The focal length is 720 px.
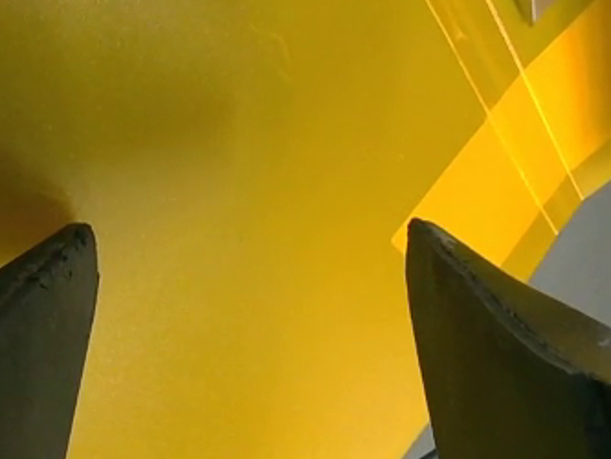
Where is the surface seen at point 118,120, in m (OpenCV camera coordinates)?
(-0.039, -0.023, 0.145)

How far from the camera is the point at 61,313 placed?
0.121 m

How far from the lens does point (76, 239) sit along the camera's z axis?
0.133 meters

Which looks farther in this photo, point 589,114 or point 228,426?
point 589,114

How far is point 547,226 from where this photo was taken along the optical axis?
0.983 feet

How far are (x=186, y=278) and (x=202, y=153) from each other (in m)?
0.035

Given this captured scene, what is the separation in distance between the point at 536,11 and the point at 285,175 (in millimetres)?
97

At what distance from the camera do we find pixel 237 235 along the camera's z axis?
185mm

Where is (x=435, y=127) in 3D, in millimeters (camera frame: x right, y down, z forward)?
(39, -31, 217)

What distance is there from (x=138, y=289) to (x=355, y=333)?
93 millimetres

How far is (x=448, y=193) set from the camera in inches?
9.43

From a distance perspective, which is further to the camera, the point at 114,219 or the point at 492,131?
the point at 492,131

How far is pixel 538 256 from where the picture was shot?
0.307 metres

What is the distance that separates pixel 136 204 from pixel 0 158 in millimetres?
35

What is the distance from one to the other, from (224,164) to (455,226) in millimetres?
110

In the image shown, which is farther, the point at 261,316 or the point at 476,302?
the point at 261,316

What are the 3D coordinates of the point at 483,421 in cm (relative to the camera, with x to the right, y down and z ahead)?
(2.4, 2.6, 10.5)

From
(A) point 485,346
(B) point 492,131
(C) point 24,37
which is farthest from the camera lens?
(B) point 492,131

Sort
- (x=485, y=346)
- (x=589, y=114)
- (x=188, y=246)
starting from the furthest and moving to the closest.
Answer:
(x=589, y=114), (x=188, y=246), (x=485, y=346)

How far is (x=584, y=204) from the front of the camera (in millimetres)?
314

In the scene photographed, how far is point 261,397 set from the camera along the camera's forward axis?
226 mm

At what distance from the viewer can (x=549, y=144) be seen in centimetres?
26.8

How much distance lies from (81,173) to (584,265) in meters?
0.266
